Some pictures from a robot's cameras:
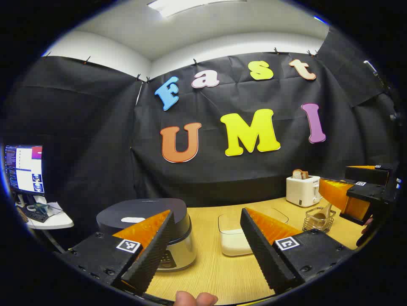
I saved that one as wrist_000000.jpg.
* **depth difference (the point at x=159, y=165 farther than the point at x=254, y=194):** 14.4 cm.
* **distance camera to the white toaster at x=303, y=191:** 46.9 cm.
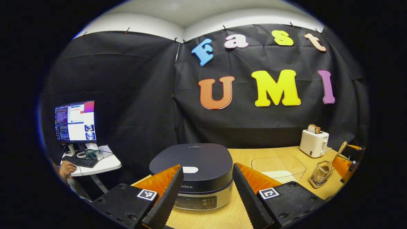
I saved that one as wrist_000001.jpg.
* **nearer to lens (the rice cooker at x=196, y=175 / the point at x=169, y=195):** The point at x=169, y=195.
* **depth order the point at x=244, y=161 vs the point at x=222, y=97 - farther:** The point at x=222, y=97.
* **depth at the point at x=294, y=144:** 55.5 cm.
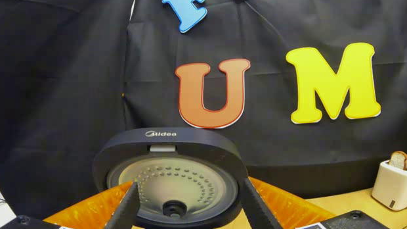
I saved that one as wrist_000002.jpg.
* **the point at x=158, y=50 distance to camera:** 87.3 cm.
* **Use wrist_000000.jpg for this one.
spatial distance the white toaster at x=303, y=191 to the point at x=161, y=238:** 63.4 cm.
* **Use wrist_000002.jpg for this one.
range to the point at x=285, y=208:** 10.4 cm.
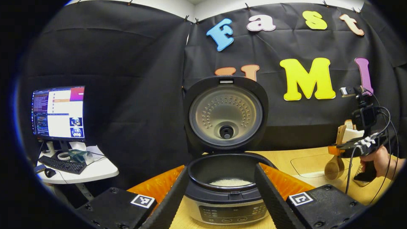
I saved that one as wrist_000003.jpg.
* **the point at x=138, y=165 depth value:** 77.2 cm.
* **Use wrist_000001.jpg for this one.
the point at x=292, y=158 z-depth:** 41.0 cm.
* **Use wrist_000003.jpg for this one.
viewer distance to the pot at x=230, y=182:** 35.6 cm.
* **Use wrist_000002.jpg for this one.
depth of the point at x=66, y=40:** 68.7 cm.
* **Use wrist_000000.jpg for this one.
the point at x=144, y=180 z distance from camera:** 88.5 cm.
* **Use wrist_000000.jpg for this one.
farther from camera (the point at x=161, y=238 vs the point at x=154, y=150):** The point at x=154, y=150.
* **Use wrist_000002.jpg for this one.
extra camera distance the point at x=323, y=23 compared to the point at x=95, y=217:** 47.7 cm.
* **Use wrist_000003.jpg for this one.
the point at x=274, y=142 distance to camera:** 68.4 cm.
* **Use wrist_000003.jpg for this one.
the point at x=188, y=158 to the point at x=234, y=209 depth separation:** 82.8 cm.
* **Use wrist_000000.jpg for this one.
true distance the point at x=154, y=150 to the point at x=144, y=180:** 26.1 cm.
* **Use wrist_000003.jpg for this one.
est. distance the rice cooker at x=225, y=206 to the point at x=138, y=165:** 80.6 cm.
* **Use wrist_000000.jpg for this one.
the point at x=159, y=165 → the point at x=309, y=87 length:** 117.1 cm.
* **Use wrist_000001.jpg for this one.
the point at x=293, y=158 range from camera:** 40.6 cm.
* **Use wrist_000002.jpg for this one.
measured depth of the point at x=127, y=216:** 11.1 cm.
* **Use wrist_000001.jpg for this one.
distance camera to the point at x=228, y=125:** 74.9 cm.
